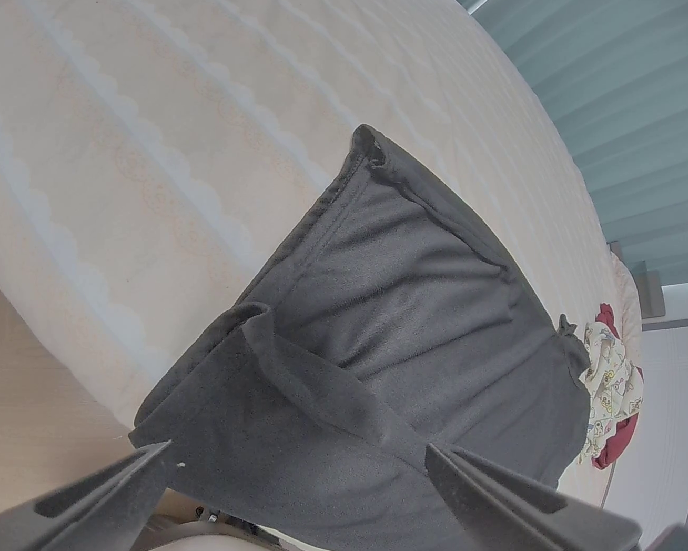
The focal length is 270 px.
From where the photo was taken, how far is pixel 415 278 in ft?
0.705

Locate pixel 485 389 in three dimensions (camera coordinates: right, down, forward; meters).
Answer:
(0.142, 0.106, 0.243)

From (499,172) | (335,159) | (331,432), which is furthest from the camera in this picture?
(499,172)

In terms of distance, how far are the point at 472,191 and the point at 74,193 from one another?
36.6 cm

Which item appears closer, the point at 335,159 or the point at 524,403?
the point at 335,159

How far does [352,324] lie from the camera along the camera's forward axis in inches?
6.75

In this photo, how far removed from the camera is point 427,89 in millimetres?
330

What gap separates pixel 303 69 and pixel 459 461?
0.293m

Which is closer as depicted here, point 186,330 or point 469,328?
point 186,330

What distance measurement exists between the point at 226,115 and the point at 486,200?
0.305 meters

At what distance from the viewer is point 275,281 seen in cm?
15.2

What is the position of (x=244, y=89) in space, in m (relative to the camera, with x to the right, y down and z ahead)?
(-0.069, -0.143, 0.180)

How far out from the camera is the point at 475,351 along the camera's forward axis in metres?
0.243

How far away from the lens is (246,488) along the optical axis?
0.368ft

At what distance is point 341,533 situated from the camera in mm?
134

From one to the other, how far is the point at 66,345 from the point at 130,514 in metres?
0.107

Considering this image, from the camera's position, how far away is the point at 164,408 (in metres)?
0.103

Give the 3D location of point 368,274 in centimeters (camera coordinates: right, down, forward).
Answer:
(1.7, 0.0, 18.6)

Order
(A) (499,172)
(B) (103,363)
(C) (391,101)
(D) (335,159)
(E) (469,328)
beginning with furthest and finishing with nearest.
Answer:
(A) (499,172), (C) (391,101), (E) (469,328), (D) (335,159), (B) (103,363)

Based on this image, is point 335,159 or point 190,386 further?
point 335,159

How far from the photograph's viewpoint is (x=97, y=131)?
116 millimetres

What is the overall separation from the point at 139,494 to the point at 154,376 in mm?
73

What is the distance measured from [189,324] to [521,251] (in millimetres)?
410
